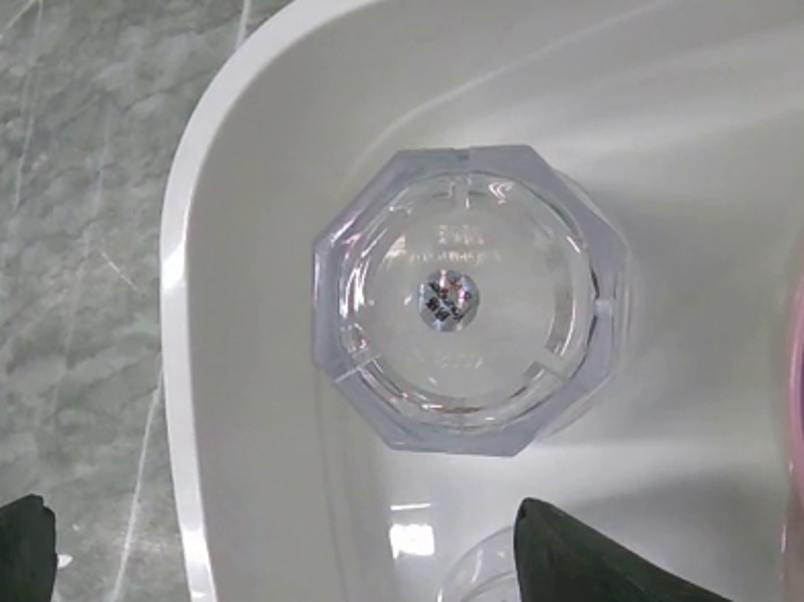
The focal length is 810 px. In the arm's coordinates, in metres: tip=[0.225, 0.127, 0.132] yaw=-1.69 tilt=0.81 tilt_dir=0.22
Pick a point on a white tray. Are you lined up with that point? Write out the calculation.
White tray: pixel (708, 76)
Spot straight below the gripper: (424, 430)
Error right in the image ≈ 0.079 m
Error up in the image ≈ 0.101 m
Image right, in the arm's axes = (cos(yaw), sin(yaw)) = (cos(-1.69), sin(-1.69)) = (-0.119, -0.993)
Image up, in the arm's axes = (-sin(yaw), cos(yaw)) = (0.993, -0.119)
Move = error right * image right + error up * image up = 0.079 * (-0.119, -0.993) + 0.101 * (0.993, -0.119) = (0.091, -0.090) m
Target = tip + move = (0.225, 0.127) + (0.091, -0.090) = (0.316, 0.037) m
Distance to move = sqrt(0.091^2 + (-0.090)^2) = 0.128 m
Lined up (within 0.02 m)? 0.128 >= 0.02, so no
